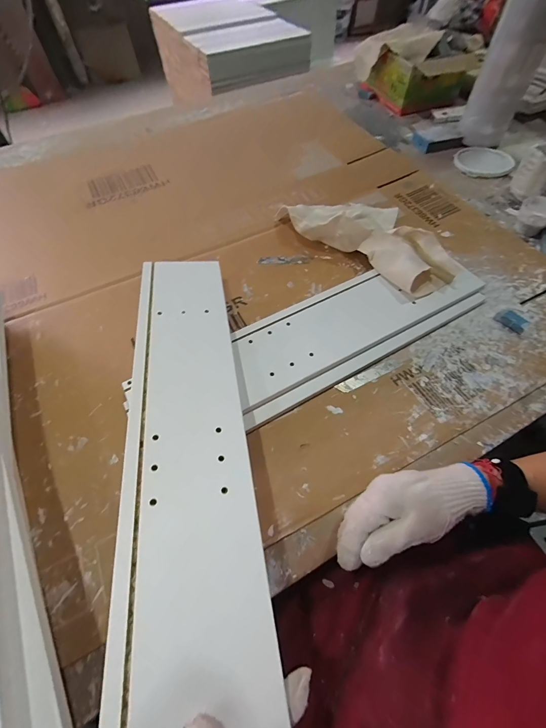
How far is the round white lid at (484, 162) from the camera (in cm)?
77.0
